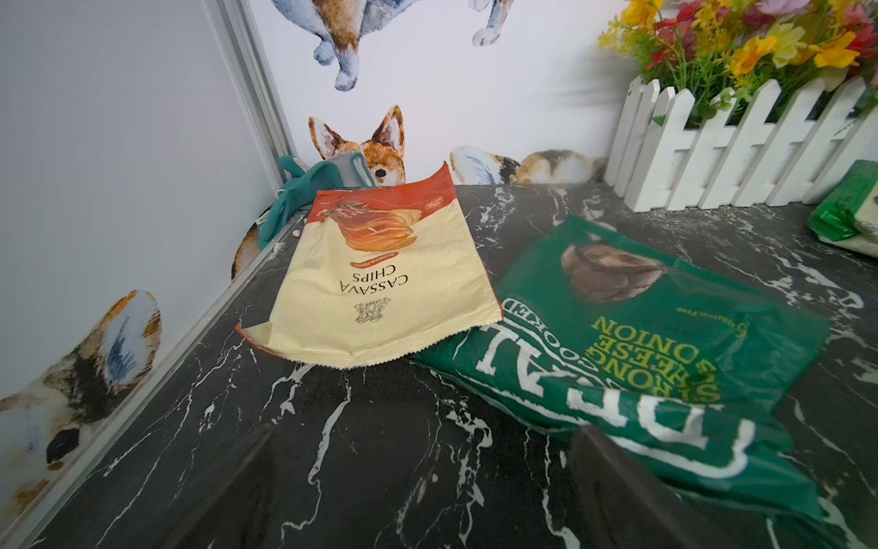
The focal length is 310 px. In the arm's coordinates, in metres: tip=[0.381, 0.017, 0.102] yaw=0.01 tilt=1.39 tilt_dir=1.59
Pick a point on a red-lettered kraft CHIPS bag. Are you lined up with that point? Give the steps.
Red-lettered kraft CHIPS bag: pixel (385, 284)
Spot straight below the gripper: (443, 541)
Error right in the image ≈ -0.045 m
Error up in the image ≈ 0.172 m
Image right, in the arm's axes = (cos(yaw), sin(yaw)) = (cos(0.01), sin(0.01)) = (1.000, 0.010)
Image up, in the arm's axes = (-sin(yaw), cos(yaw)) = (-0.010, 1.000)
Move = error right × image right + error up × image up = -0.045 × (1.000, 0.010) + 0.172 × (-0.010, 1.000) = (-0.047, 0.172) m
Target = tip + move = (0.381, 0.017) + (-0.047, 0.172) = (0.334, 0.189) m
Distance to move = √((-0.047)² + 0.172²) = 0.178 m
Lined up (within 0.02 m)? 0.178 ≥ 0.02, so no
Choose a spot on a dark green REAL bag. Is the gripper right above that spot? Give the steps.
Dark green REAL bag: pixel (632, 344)
Spot straight below the gripper: (443, 541)
Error right in the image ≈ 0.124 m
Error up in the image ≈ 0.080 m
Image right, in the arm's axes = (cos(yaw), sin(yaw)) = (cos(0.01), sin(0.01)) = (1.000, 0.010)
Image up, in the arm's axes = (-sin(yaw), cos(yaw)) = (-0.010, 1.000)
Move = error right × image right + error up × image up = 0.124 × (1.000, 0.010) + 0.080 × (-0.010, 1.000) = (0.123, 0.081) m
Target = tip + move = (0.381, 0.017) + (0.123, 0.081) = (0.504, 0.098) m
Distance to move = √(0.123² + 0.081²) = 0.147 m
Lined up (within 0.02 m)? 0.147 ≥ 0.02, so no
